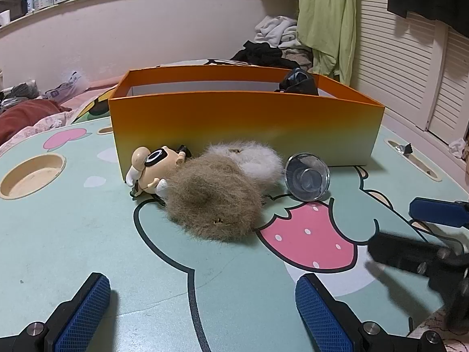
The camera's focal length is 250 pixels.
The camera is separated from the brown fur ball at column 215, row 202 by 13.0 centimetres.
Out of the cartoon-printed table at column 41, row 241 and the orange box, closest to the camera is the cartoon-printed table.
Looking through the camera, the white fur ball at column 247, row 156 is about 16.1 centimetres away.
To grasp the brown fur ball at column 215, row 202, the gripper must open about 5.1 centimetres.
